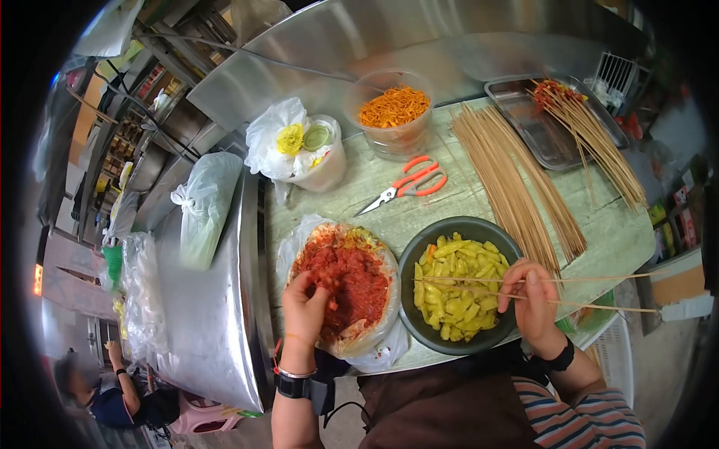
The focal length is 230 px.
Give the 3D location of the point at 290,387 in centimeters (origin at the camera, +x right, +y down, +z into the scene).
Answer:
(-11.4, 21.5, 26.5)

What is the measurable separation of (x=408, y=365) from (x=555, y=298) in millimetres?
268

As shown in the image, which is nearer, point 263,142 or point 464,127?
point 263,142

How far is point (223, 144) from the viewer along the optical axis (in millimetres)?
469

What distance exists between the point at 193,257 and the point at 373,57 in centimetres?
62.7

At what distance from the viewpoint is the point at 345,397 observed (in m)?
0.889

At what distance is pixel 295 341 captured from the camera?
0.284 metres

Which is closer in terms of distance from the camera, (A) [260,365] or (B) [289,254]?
(A) [260,365]

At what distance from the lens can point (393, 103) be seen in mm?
399

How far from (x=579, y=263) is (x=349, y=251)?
0.455m

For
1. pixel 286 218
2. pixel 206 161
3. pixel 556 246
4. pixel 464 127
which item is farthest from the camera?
pixel 286 218

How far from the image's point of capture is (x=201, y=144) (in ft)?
1.349

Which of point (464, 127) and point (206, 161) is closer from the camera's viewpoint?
point (206, 161)

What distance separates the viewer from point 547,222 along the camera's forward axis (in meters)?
0.350

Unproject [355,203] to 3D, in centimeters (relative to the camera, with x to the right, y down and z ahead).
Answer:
(-3.2, -7.2, 48.6)

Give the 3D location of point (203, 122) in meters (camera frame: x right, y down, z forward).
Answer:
(-0.425, -0.294, 0.416)

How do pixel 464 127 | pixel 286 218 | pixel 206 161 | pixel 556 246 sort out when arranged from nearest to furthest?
pixel 556 246 < pixel 206 161 < pixel 464 127 < pixel 286 218

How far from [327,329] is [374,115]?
1.343ft

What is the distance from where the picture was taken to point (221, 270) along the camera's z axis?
406mm

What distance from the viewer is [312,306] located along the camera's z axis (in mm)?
312

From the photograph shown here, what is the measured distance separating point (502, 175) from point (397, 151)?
23.0 centimetres

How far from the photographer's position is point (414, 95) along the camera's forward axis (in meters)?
0.391

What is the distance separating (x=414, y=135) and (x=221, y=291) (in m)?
0.492
